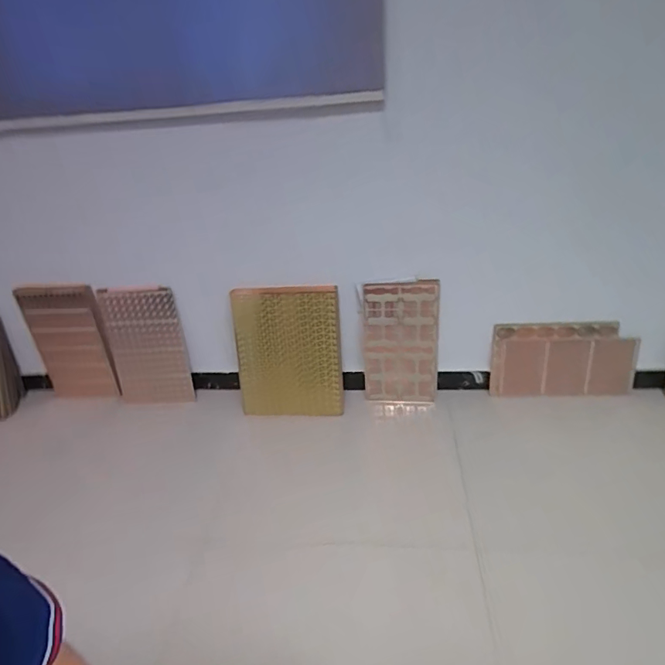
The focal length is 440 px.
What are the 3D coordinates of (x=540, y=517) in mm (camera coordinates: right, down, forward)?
(729, 650, 1545)

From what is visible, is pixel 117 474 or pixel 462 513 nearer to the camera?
pixel 462 513

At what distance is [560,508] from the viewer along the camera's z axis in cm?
152.8

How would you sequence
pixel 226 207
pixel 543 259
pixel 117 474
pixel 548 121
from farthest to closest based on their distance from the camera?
1. pixel 117 474
2. pixel 226 207
3. pixel 543 259
4. pixel 548 121

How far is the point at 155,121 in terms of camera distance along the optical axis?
131.8cm

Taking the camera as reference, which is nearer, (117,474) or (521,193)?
(521,193)

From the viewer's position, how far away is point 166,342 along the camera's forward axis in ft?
5.672

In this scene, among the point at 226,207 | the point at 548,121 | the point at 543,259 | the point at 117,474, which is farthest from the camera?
the point at 117,474

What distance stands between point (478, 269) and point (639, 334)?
0.624m

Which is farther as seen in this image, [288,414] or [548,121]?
[288,414]

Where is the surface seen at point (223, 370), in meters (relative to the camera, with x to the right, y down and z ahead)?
(-0.457, 0.158, 1.850)

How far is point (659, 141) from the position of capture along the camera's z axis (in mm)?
1249

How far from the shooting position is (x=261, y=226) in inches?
67.37

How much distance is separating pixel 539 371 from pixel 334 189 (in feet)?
3.356

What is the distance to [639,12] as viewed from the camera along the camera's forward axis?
1.084m

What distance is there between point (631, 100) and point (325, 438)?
1442 millimetres

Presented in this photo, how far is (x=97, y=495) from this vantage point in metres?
1.807

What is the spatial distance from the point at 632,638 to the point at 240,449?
4.618 feet

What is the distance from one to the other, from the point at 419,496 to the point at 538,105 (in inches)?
52.45

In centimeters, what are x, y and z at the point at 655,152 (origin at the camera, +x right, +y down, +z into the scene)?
(93.0, -51.8, 126.7)

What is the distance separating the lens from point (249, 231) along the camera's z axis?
1716 millimetres

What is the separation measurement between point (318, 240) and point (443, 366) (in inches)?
27.01

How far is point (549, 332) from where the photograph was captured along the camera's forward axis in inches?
63.01
